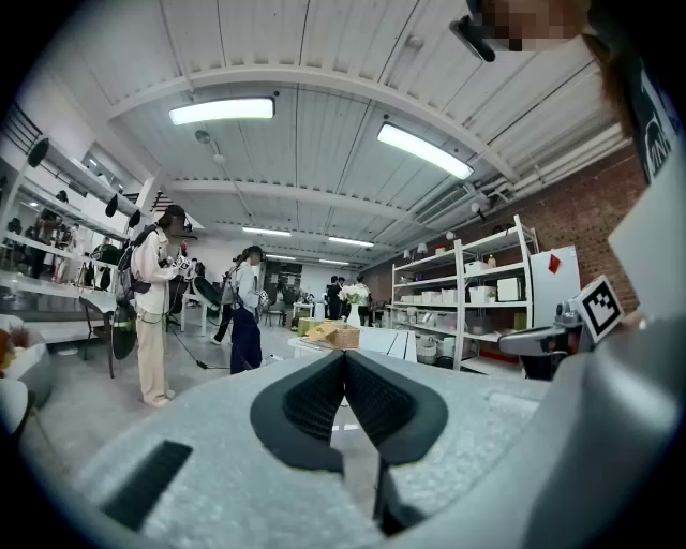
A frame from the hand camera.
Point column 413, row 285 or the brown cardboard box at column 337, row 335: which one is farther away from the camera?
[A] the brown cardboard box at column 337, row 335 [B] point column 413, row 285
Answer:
B
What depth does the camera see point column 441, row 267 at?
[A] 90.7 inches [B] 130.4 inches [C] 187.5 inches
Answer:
B
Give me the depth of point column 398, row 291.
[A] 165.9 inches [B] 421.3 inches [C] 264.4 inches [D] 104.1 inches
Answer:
A
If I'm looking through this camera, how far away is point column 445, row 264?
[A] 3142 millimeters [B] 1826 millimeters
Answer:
A
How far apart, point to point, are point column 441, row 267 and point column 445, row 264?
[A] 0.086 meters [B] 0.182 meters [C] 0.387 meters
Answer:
B
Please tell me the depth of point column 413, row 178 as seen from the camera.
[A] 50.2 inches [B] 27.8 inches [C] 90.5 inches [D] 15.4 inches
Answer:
C
